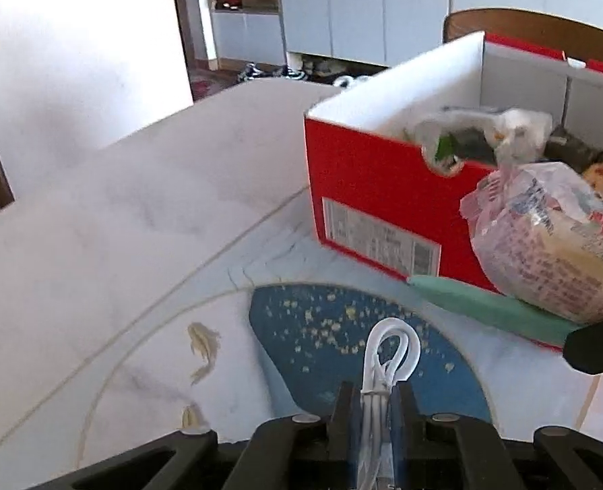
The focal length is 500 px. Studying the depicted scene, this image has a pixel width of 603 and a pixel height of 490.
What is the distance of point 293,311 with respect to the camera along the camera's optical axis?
34.1cm

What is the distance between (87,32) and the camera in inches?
43.30

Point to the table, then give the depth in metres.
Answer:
(42, 263), 0.422 metres

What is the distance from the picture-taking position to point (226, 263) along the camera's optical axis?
389 mm

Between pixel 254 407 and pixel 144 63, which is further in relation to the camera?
pixel 144 63

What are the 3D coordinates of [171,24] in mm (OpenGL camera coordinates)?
(-374, 606, -1273)

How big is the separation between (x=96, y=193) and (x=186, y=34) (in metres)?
2.934

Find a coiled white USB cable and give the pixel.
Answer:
[387, 364]

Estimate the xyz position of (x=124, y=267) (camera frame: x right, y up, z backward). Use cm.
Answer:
(-14.7, -1.7, -40.1)

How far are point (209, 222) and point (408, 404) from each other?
34.8 cm

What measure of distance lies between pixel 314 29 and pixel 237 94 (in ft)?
6.690

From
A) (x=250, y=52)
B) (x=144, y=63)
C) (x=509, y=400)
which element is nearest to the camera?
(x=509, y=400)

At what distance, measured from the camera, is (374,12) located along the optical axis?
220.2 cm

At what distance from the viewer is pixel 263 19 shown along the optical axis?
2691 millimetres

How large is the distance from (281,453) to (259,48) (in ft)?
9.938

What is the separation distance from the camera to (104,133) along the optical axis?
124.9 cm

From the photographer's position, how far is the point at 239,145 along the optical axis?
0.548 metres

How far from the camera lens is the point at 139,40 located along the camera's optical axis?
1227mm

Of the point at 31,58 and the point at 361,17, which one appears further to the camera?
the point at 361,17
